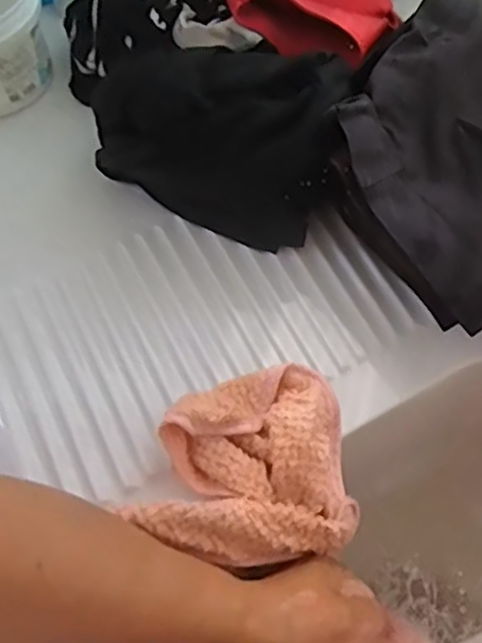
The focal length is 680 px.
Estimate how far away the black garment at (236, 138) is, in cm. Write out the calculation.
Endpoints: (96, 151), (334, 150)
Physical span ≈ 18.7 cm
Span in the image = √((334 − 96)² + (151 − 150)²) = 238 px
Depth = focal length × physical span / span in the image = 680 × 18.7 / 238 = 53.4 cm
